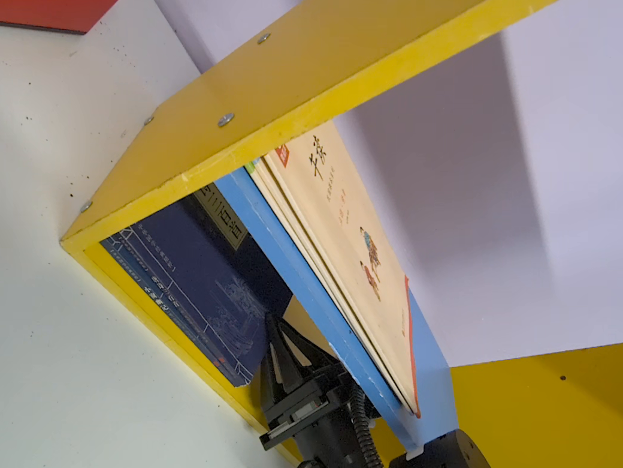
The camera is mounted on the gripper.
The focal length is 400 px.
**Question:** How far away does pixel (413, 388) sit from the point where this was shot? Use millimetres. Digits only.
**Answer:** 361

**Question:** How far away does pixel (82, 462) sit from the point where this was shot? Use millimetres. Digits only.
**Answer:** 224

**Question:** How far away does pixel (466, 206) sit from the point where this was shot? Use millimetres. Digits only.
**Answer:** 655

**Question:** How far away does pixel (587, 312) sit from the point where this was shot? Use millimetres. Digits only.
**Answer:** 781

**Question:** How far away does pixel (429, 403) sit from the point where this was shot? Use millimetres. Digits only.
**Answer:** 440

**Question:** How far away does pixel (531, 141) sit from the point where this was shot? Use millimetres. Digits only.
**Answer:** 590

